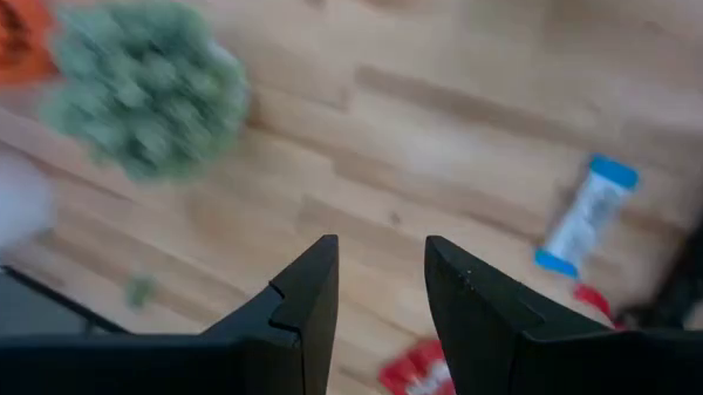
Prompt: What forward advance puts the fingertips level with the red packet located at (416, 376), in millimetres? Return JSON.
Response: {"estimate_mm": 192}

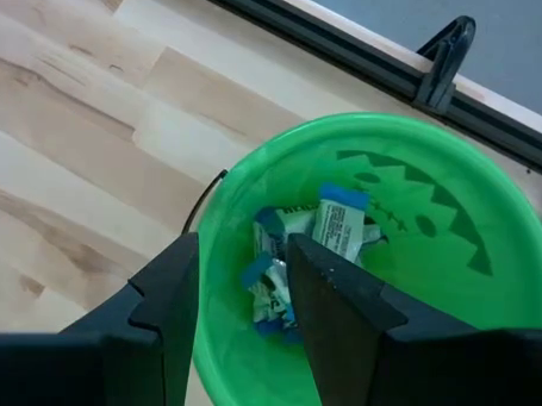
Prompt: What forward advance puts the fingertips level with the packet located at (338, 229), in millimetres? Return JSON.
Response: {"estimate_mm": 124}

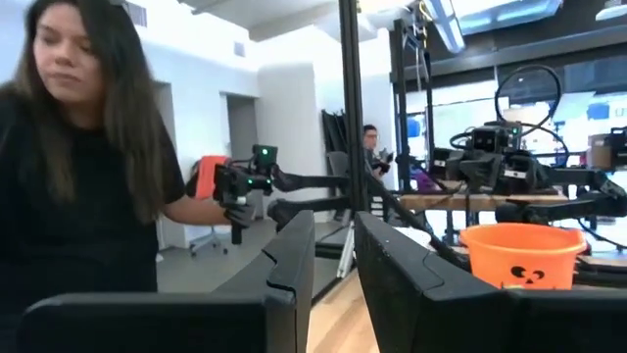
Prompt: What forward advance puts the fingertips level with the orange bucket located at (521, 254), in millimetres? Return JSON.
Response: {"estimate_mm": 278}

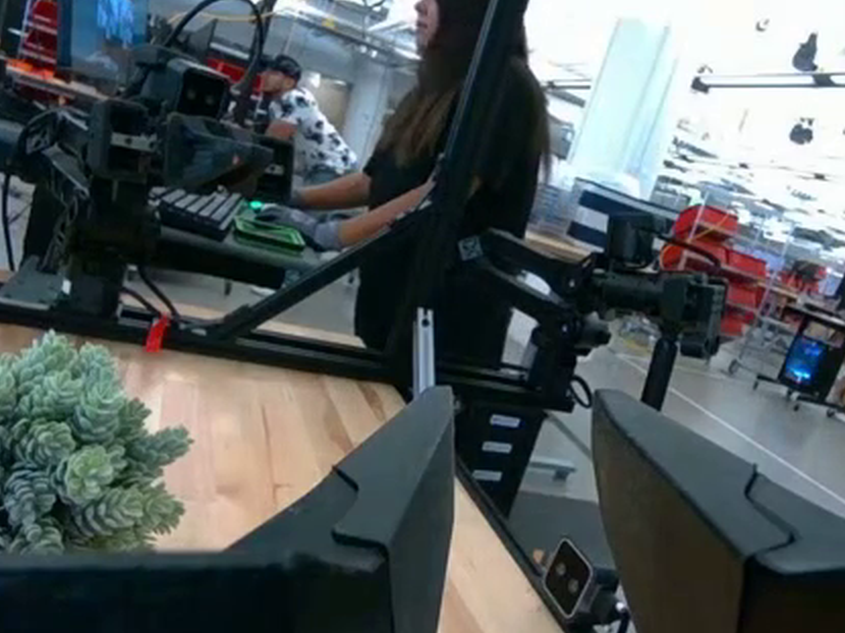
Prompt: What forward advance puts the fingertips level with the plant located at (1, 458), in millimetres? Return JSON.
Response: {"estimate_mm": 135}

